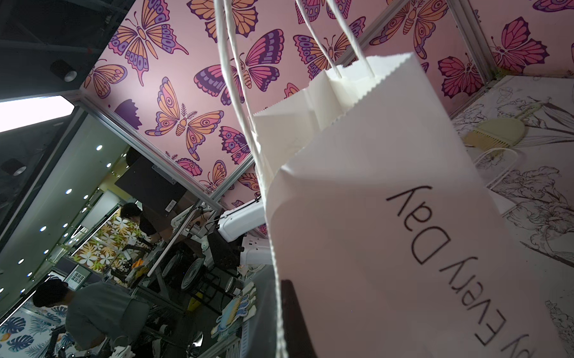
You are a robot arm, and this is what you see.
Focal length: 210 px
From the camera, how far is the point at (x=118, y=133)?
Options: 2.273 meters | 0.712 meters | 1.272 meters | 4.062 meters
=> 0.712 meters
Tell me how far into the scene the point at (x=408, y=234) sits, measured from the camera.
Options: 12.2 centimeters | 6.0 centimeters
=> 12.2 centimeters
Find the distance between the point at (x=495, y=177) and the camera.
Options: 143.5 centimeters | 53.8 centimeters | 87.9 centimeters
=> 53.8 centimeters
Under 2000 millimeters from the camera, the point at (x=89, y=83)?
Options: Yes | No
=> Yes
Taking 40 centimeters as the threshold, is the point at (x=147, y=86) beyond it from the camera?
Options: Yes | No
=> Yes
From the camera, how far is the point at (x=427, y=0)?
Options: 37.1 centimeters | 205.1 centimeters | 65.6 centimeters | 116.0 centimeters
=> 65.6 centimeters
